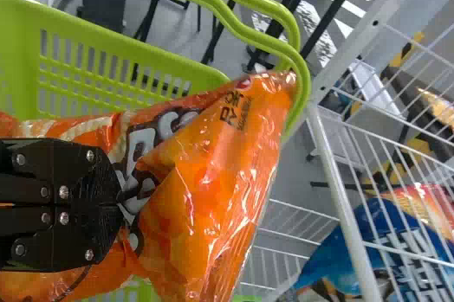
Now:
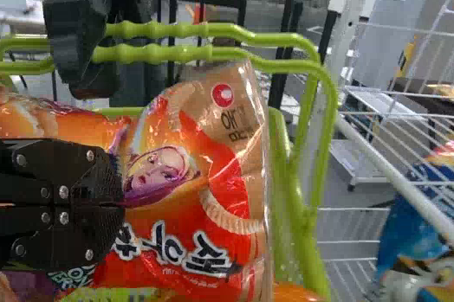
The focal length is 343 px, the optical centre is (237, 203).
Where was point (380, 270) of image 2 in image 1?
[302, 282]
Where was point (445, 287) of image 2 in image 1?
out of view
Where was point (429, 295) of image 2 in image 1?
out of view
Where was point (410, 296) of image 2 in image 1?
out of view
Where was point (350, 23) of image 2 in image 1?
[375, 22]
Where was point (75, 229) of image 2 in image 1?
on the gripper
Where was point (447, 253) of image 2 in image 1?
hidden
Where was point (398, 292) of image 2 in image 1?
out of view
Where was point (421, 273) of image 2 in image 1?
out of view
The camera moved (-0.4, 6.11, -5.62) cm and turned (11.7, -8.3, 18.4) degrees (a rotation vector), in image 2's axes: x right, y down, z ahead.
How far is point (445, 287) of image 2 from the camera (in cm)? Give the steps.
Same point in image 1: out of view, so can't triangulate
Depth ≈ 38.6 cm
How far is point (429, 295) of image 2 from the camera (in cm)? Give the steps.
Same point in image 1: out of view, so can't triangulate
Depth ≈ 39.8 cm
